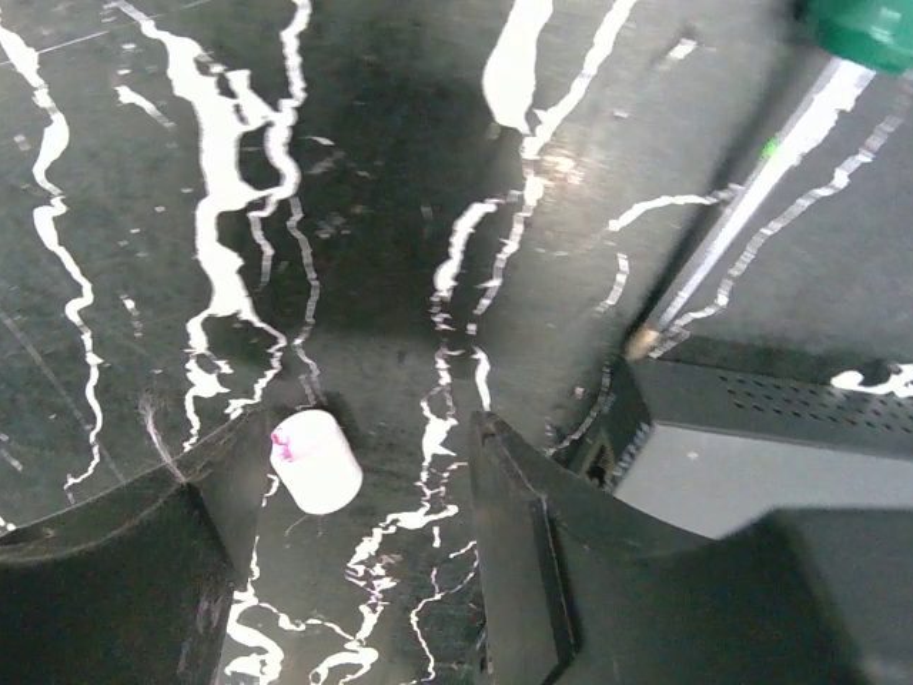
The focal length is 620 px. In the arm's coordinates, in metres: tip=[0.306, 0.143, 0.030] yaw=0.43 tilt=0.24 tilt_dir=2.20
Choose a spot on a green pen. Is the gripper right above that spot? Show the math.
Green pen: pixel (888, 32)
Going straight down, the gripper lands at: (370, 376)
Error right in the picture ≈ 0.083 m
Error up in the picture ≈ 0.086 m
Picture right, in the arm's axes = (cos(yaw), sin(yaw)) = (cos(0.43), sin(0.43)) = (0.909, 0.417)
Picture up, in the arm's axes = (-sin(yaw), cos(yaw)) = (-0.417, 0.909)
Move = error right × picture right + error up × picture up = 0.083 × (0.909, 0.417) + 0.086 × (-0.417, 0.909) = (0.040, 0.113) m
Goal = tip + move = (0.306, 0.143) + (0.040, 0.113) = (0.346, 0.256) m
Distance to move = √(0.040² + 0.113²) = 0.120 m
Lined up (within 0.02 m)? 0.120 ≥ 0.02, so no
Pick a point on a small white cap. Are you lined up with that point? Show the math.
Small white cap: pixel (314, 460)
Going straight down, the gripper lands at: (370, 376)
Error right in the picture ≈ -0.015 m
Error up in the picture ≈ -0.022 m
Picture right, in the arm's axes = (cos(yaw), sin(yaw)) = (cos(0.43), sin(0.43)) = (0.909, 0.417)
Picture up, in the arm's axes = (-sin(yaw), cos(yaw)) = (-0.417, 0.909)
Move = error right × picture right + error up × picture up = -0.015 × (0.909, 0.417) + (-0.022) × (-0.417, 0.909) = (-0.004, -0.026) m
Goal = tip + move = (0.306, 0.143) + (-0.004, -0.026) = (0.302, 0.117) m
Distance to move = √((-0.004)² + (-0.026)²) = 0.026 m
Lined up (within 0.02 m)? 0.026 ≥ 0.02, so no
